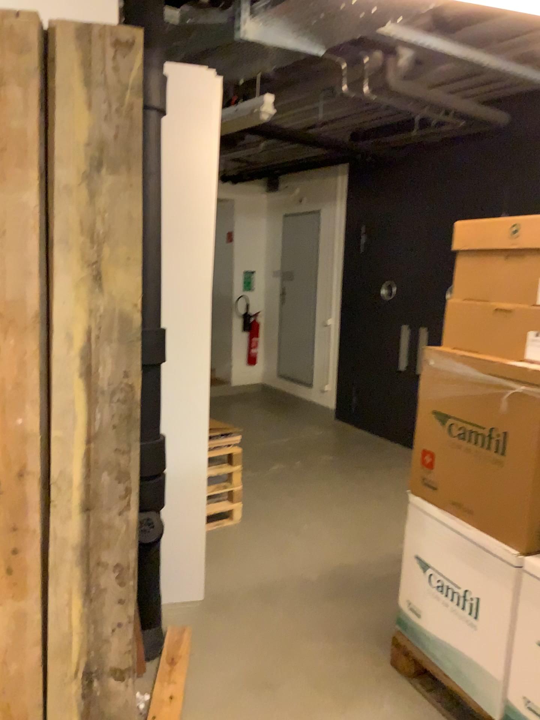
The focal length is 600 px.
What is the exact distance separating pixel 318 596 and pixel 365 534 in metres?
0.84

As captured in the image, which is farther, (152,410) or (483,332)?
(152,410)

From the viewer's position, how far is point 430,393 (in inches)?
95.0

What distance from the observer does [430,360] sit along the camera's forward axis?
7.95 ft

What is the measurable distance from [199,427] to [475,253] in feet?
4.72

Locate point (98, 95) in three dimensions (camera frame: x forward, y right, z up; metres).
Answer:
(1.97, -0.56, 0.85)

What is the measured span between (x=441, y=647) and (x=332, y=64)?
3656 millimetres

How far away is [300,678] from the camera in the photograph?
2424 millimetres

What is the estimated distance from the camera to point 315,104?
173 inches

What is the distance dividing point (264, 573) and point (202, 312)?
1.57 metres

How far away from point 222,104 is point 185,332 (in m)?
2.10

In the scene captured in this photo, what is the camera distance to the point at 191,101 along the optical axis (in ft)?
8.56

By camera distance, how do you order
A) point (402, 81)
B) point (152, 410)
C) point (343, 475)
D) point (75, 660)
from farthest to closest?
point (343, 475)
point (402, 81)
point (152, 410)
point (75, 660)

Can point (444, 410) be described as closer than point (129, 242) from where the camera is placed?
No

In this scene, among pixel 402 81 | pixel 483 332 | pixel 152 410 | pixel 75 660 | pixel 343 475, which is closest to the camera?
pixel 75 660

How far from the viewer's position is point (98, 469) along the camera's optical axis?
6.37 feet

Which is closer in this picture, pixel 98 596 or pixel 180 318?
pixel 98 596

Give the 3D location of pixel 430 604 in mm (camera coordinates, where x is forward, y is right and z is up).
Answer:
(2398, 647, -1013)

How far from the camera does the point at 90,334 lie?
1940mm

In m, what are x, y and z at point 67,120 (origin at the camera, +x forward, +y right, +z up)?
(1.93, -0.65, 0.75)

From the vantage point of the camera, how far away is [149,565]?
101 inches

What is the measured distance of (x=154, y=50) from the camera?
7.73ft

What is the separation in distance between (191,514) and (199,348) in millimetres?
814
